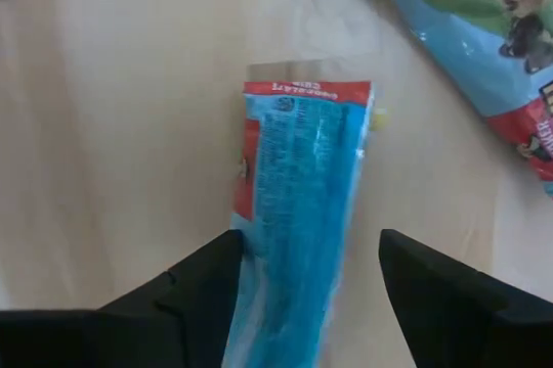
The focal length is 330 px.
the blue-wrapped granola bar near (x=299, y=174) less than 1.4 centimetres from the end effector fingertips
no
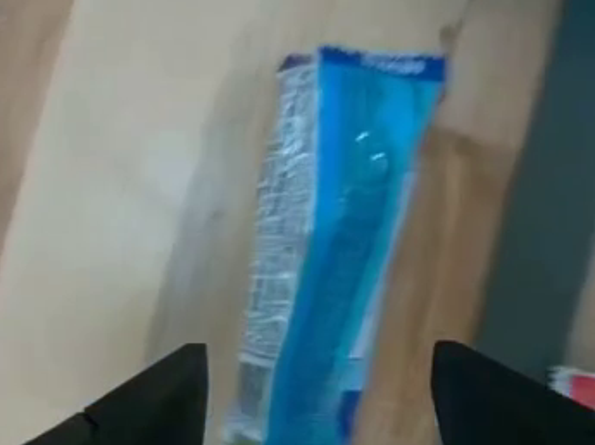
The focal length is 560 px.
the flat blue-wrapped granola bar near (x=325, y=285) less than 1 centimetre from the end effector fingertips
no
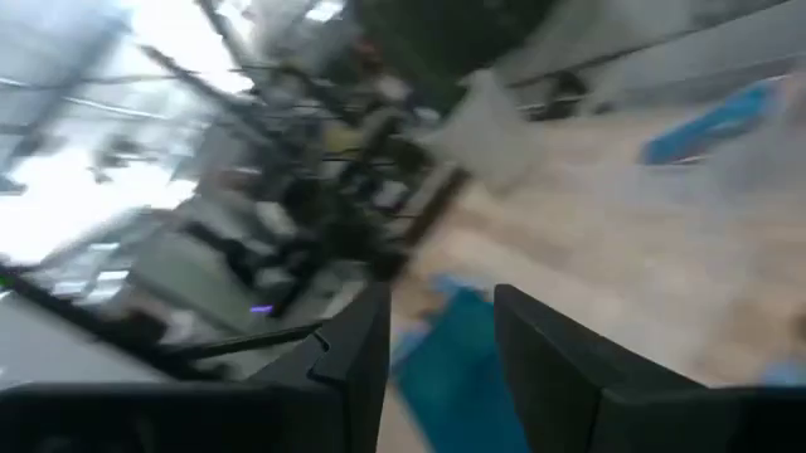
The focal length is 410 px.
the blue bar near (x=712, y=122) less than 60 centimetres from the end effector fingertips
yes
